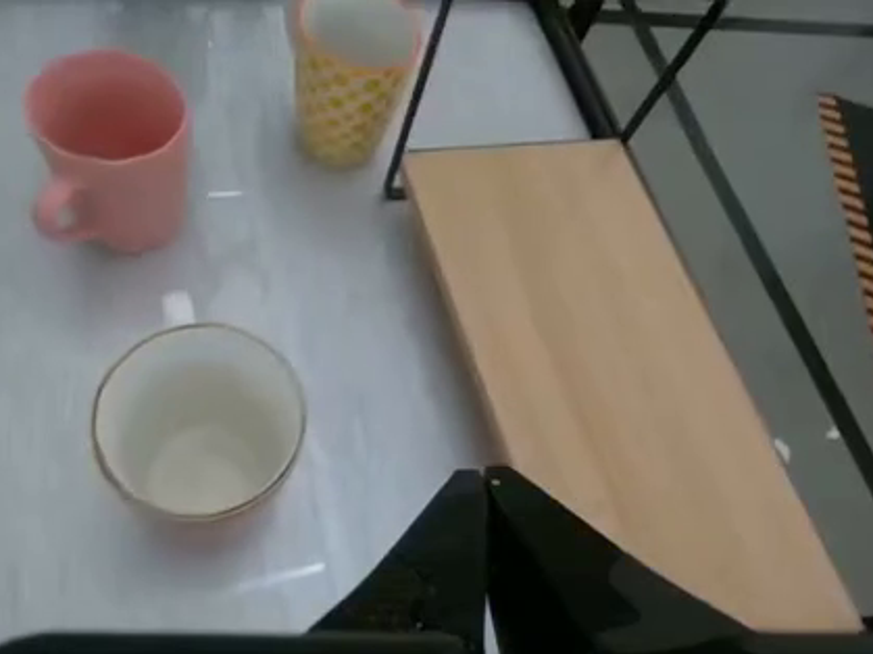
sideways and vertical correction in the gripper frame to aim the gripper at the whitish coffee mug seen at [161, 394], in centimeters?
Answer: left by 13.0 cm; down by 6.3 cm
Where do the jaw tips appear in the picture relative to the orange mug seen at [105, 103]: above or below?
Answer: below
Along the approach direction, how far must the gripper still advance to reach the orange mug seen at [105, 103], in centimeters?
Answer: 33.6 cm
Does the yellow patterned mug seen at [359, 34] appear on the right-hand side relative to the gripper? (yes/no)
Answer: no
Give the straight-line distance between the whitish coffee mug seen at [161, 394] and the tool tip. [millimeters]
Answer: 245 mm
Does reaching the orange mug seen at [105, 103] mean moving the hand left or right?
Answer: left
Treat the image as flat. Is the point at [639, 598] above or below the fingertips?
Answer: below
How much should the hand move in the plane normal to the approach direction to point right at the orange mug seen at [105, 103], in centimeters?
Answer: left by 19.5 cm; up by 6.9 cm
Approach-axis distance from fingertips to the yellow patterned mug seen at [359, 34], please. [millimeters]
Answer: 400 mm
